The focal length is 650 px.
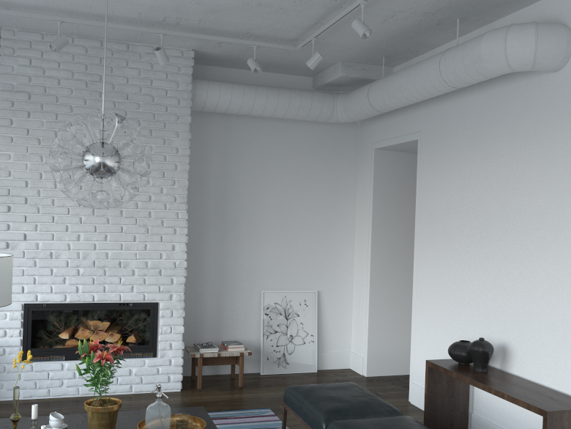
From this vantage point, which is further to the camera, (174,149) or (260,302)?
(260,302)

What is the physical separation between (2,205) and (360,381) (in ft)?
12.6

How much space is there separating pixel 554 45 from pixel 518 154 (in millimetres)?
823

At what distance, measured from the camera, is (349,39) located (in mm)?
5606

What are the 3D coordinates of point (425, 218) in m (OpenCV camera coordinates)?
(1.27, 0.03, 5.84)

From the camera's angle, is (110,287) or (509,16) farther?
(110,287)

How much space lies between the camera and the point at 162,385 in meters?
6.08

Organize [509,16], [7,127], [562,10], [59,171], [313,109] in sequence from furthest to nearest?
1. [313,109]
2. [7,127]
3. [509,16]
4. [562,10]
5. [59,171]

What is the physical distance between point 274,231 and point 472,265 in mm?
2502

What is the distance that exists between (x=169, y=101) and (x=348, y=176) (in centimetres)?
223

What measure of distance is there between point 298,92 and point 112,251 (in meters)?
2.42

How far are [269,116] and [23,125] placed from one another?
2.33 meters

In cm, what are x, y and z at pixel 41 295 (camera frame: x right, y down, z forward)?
(-215, 72, 576)

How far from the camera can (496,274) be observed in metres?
4.81

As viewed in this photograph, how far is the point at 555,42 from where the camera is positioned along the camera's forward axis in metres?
4.12

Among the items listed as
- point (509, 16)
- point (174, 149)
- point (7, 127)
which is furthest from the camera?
point (174, 149)

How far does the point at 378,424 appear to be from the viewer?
12.4ft

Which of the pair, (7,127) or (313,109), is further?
(313,109)

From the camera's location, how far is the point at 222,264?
22.5 feet

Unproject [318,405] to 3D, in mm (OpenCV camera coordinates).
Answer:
(213, 1245, 4225)

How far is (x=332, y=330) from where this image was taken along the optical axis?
7.23 m

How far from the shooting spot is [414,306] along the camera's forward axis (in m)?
5.98

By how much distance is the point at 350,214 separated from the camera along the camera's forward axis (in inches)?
287
